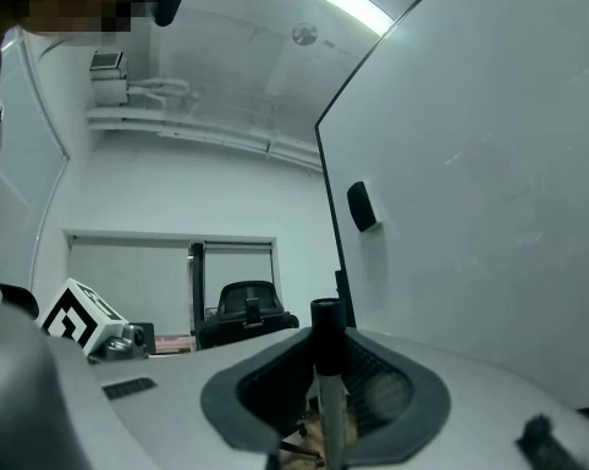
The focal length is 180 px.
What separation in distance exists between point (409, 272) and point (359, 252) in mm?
146

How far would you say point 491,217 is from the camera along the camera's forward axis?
0.163 metres

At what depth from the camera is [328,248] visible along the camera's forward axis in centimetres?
230.8

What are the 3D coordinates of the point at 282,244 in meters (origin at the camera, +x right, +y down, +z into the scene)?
(-0.132, 0.110, 2.091)

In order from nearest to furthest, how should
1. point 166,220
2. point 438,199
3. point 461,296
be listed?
point 461,296
point 438,199
point 166,220

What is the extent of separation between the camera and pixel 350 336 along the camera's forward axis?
0.089 m

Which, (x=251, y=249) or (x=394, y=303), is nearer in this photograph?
(x=394, y=303)

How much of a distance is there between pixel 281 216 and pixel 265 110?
152.2cm

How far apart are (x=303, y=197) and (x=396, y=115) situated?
2119 mm

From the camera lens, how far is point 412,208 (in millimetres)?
289

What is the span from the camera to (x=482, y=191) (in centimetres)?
17.5

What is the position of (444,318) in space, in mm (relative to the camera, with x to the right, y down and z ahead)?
(235, 135, 219)

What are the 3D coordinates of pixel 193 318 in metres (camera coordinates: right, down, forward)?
(-0.999, 0.787, 1.640)

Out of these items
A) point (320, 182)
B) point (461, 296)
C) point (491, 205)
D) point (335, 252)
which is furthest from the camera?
point (320, 182)

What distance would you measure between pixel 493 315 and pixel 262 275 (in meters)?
2.007

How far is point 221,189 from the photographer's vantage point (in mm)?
2006

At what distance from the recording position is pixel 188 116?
5.507 feet

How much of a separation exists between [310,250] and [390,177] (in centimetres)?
189.1

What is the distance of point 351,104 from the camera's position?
1.533ft

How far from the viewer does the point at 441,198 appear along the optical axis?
0.772 feet

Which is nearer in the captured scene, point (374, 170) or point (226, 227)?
point (374, 170)

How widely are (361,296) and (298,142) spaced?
216.4 cm

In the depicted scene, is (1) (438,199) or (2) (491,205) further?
(1) (438,199)
